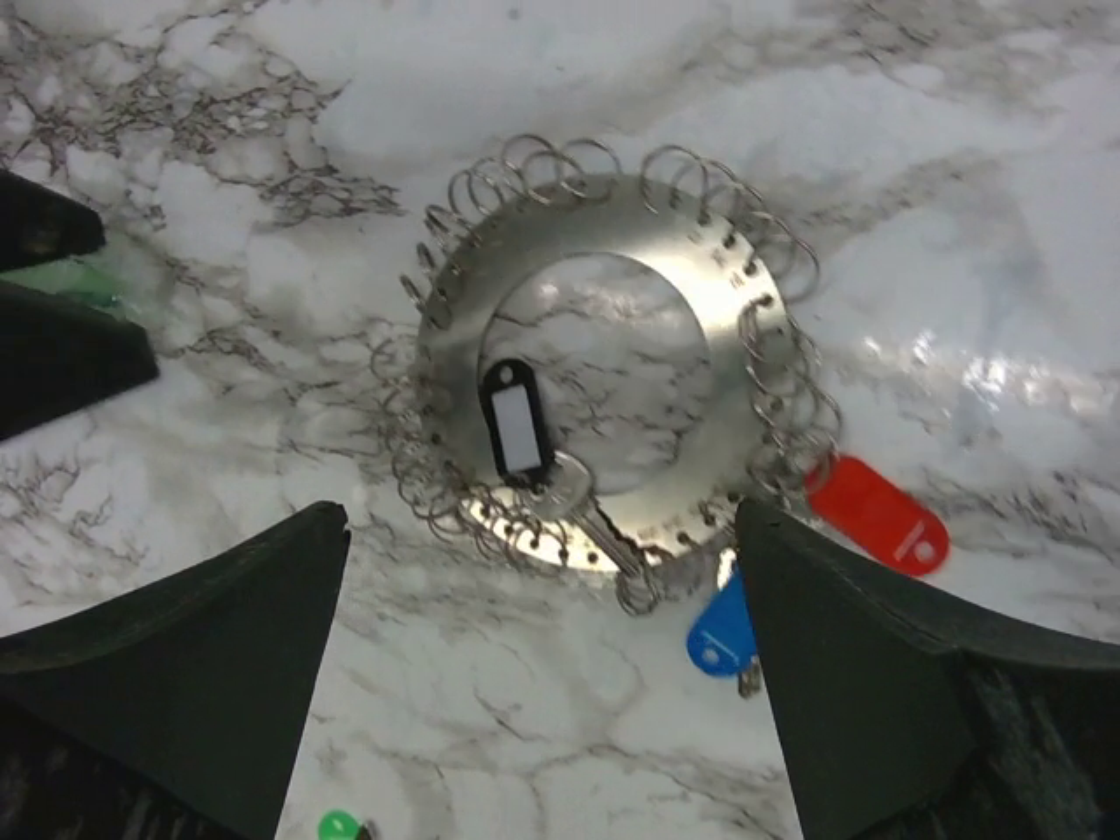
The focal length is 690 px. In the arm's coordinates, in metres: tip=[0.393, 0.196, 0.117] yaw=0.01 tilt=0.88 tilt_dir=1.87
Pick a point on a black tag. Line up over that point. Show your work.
Black tag: pixel (518, 441)
Spot straight below the gripper: (640, 468)
Error right in the image ≈ -0.045 m
Error up in the image ≈ 0.008 m
Image right, in the arm's axes = (cos(yaw), sin(yaw)) = (cos(0.01), sin(0.01)) = (1.000, 0.010)
Image up, in the arm's axes = (-sin(yaw), cos(yaw)) = (-0.010, 1.000)
Move = error right × image right + error up × image up = -0.045 × (1.000, 0.010) + 0.008 × (-0.010, 1.000) = (-0.045, 0.008) m
New position = tip + move = (0.393, 0.196) + (-0.045, 0.008) = (0.348, 0.204) m
Distance to move = √((-0.045)² + 0.008²) = 0.046 m
Lined up before the move (within 0.02 m)? 0.046 ≥ 0.02, so no
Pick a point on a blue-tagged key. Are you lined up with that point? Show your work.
Blue-tagged key: pixel (721, 646)
Spot straight below the gripper: (640, 468)
Error right in the image ≈ 0.028 m
Error up in the image ≈ -0.061 m
Image right, in the arm's axes = (cos(yaw), sin(yaw)) = (cos(0.01), sin(0.01)) = (1.000, 0.010)
Image up, in the arm's axes = (-sin(yaw), cos(yaw)) = (-0.010, 1.000)
Move = error right × image right + error up × image up = 0.028 × (1.000, 0.010) + (-0.061) × (-0.010, 1.000) = (0.029, -0.061) m
New position = tip + move = (0.393, 0.196) + (0.029, -0.061) = (0.422, 0.135) m
Distance to move = √(0.029² + (-0.061)²) = 0.068 m
Lined up (within 0.02 m)? 0.068 ≥ 0.02, so no
